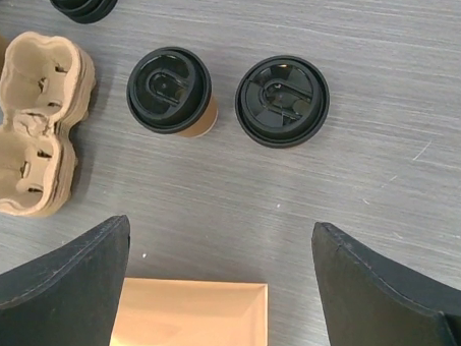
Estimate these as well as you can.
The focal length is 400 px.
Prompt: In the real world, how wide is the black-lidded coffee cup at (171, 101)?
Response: It measures about 8.4cm.

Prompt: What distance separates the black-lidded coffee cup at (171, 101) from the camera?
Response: 38.8cm from the camera.

